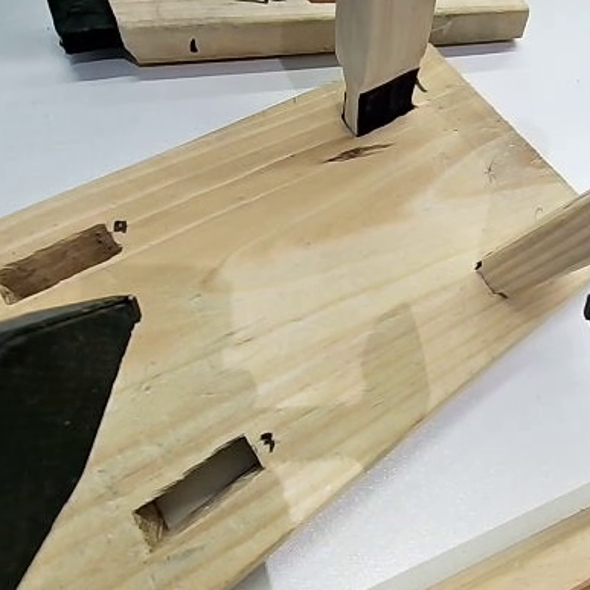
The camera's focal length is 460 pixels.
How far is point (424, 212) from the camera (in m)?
0.189
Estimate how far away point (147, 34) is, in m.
0.214
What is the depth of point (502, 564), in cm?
14.8
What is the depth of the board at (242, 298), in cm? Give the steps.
Actual size ≈ 14.3 cm
Endpoints: (175, 148), (331, 498)
Apparent size = √((331 - 175)² + (498 - 148)²) = 383 px
Distance from the camera = focal length × actual size / apparent size = 460 × 14.3 / 383 = 17.2 cm
